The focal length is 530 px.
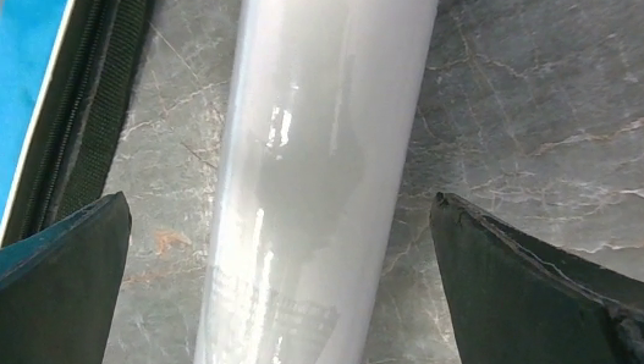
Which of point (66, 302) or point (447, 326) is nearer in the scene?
point (66, 302)

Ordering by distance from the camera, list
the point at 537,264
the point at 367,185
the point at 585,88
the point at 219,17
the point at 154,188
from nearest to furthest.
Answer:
the point at 537,264
the point at 367,185
the point at 585,88
the point at 219,17
the point at 154,188

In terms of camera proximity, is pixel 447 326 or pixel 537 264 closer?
pixel 537 264

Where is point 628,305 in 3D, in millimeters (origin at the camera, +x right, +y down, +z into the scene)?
(42, 17, 77)

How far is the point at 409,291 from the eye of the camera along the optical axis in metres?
0.23

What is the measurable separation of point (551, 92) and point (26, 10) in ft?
0.74

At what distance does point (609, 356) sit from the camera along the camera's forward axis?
2.87 inches

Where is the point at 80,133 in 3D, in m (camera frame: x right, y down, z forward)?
(-0.115, -0.023, 0.242)

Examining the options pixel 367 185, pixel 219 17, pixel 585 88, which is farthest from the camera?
pixel 219 17

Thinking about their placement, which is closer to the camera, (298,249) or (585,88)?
(298,249)

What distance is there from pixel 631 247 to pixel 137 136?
0.689 feet

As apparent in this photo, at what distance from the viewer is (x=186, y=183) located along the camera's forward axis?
243mm

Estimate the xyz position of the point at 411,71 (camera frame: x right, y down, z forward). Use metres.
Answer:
(0.027, -0.034, 0.162)

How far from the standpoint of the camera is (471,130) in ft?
0.68

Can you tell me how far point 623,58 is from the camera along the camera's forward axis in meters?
0.19

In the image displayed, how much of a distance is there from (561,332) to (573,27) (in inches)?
5.67

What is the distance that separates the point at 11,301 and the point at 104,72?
0.556 feet

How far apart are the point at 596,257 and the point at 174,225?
179mm

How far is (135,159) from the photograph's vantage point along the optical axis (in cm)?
24.6

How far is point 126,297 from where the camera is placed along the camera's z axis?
265 mm

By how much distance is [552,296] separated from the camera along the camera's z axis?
87 millimetres

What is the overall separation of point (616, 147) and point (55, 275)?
0.19 metres

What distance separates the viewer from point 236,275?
175 millimetres
